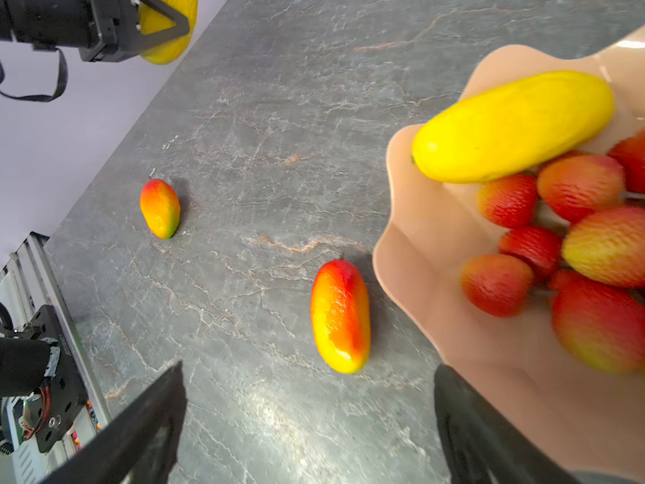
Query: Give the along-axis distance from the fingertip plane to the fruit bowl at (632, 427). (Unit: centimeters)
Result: 1.7 centimeters
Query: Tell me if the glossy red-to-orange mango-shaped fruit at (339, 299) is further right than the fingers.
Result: Yes
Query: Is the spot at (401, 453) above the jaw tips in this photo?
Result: No
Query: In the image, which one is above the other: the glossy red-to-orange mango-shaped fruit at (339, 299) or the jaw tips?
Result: The glossy red-to-orange mango-shaped fruit at (339, 299)
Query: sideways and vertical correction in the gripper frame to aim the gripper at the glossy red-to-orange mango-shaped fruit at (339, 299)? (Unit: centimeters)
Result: Right: 2.6 centimeters / down: 6.1 centimeters
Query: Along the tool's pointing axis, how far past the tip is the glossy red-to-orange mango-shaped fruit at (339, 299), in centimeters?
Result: 10.5 centimeters
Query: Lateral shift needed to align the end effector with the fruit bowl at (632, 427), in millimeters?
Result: Right: 156 millimeters
